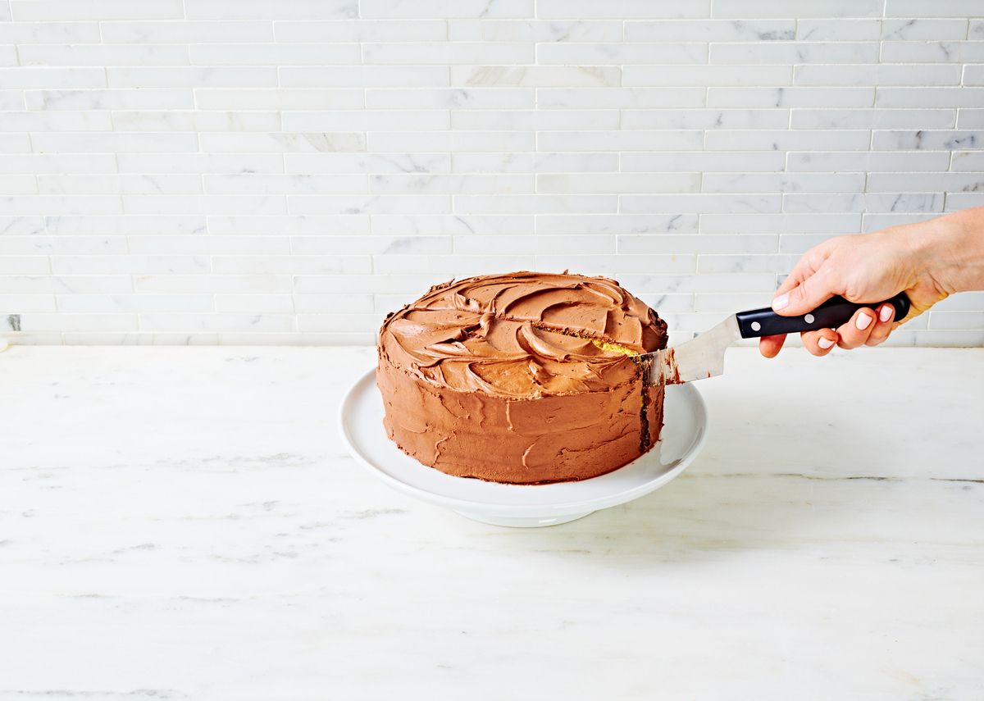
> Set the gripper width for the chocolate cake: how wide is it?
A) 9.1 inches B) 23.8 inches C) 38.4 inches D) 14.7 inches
A)
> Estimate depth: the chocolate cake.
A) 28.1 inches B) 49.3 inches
A)
